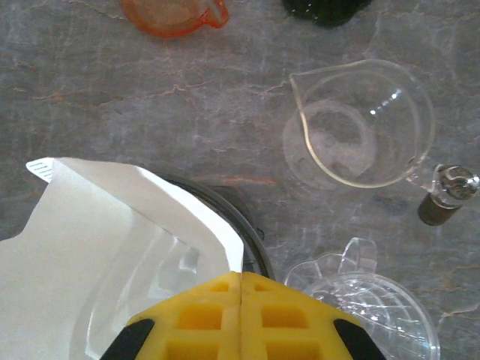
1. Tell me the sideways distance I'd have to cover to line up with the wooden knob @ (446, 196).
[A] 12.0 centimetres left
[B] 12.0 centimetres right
[B] 12.0 centimetres right
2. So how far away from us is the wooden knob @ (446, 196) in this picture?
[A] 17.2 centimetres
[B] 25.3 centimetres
[A] 17.2 centimetres
